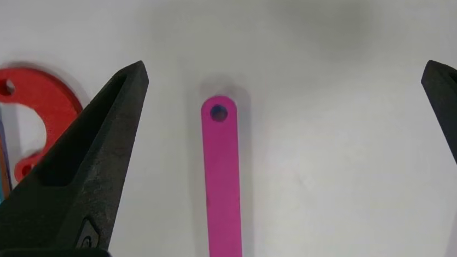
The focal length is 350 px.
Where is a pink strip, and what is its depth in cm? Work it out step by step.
Position in the image: (219, 113)
Edges: (205, 187), (239, 186)
Apparent span = √((239 - 205)² + (187 - 186)²) = 34 px
Actual span ≈ 1.9 cm
Depth = focal length × actual span / apparent span = 350 × 1.9 / 34 = 19.6 cm
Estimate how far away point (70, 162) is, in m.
0.081
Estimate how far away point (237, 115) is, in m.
0.208
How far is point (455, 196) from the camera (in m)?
0.222
